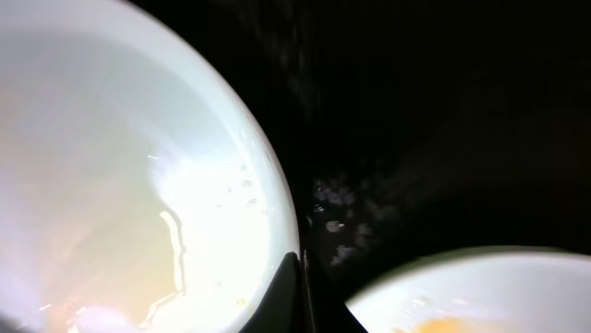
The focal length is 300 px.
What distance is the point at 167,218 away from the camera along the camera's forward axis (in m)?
0.13

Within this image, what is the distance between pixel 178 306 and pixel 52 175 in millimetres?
80

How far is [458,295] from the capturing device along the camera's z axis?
118 millimetres

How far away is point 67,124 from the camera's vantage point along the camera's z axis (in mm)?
119

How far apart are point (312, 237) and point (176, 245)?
0.06 meters

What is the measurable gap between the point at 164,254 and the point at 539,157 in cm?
15.7

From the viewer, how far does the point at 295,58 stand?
0.349 ft

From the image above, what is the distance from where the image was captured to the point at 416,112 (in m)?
0.11

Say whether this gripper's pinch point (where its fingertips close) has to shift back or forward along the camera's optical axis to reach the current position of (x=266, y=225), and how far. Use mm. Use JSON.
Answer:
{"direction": "forward", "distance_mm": 26}

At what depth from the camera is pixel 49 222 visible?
0.437 ft

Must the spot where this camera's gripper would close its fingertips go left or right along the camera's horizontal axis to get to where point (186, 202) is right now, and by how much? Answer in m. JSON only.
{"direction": "left", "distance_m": 0.044}

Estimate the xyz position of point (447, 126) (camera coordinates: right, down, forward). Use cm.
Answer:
(5.7, -1.4, 11.0)

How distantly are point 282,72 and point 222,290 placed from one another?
0.312ft

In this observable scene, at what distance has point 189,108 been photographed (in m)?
0.11

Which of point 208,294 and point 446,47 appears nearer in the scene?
point 446,47

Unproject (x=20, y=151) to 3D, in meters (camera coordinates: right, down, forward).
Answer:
(-0.114, -0.006, 0.124)

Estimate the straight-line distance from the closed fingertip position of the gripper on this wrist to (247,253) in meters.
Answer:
0.04

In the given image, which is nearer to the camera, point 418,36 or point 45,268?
point 418,36

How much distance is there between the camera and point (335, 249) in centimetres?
12.9

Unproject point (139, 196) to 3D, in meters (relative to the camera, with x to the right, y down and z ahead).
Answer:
(-0.064, 0.013, 0.125)

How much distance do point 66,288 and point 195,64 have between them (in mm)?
125

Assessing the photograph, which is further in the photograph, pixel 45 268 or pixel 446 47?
pixel 45 268

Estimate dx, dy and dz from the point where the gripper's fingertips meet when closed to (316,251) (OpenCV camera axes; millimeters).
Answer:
(10, 2, 35)

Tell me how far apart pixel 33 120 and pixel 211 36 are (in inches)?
3.23

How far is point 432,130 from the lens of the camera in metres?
0.11
